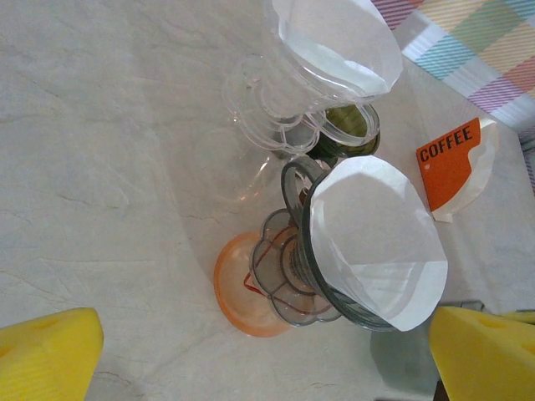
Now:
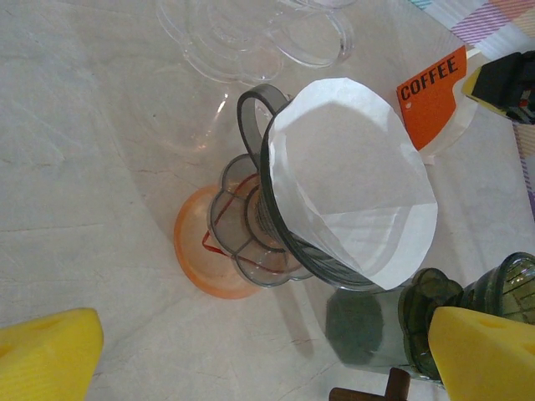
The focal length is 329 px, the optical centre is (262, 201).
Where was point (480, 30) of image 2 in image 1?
[495, 99]
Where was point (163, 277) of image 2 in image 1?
[201, 312]
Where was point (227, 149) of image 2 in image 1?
[264, 201]
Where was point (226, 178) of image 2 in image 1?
[267, 228]
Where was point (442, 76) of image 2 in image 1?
[458, 142]
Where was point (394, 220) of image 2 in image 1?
[409, 273]
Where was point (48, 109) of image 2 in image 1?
[121, 162]
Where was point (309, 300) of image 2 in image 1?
[330, 345]
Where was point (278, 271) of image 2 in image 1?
[306, 313]
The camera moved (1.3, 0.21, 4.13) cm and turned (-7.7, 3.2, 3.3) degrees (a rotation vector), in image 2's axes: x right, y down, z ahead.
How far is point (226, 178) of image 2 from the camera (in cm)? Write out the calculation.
In image 1: (267, 228)
Lens distortion: small
Corrected for the turn = (267, 228) rotated by (7.7, -3.2, -3.3) degrees = (249, 184)
Disparity in x = 249 - 226 = 23 px
Pixels from centre = 249 - 262 = -13 px
Depth = (focal length × move right - pixels from centre × move ahead) / disparity = (329 × 1.3 - (-13) × 4.13) / 23 = (427.7 - (-53.69)) / 23 = 481.39 / 23 = 20.9 cm
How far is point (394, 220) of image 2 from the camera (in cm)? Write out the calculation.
In image 1: (409, 273)
Lens distortion: small
Corrected for the turn = (409, 273) rotated by (7.7, -3.2, -3.3) degrees = (388, 219)
Disparity in x = 388 - 394 = -6 px, too small to triangulate
Depth by eye ≈ 18.8 cm
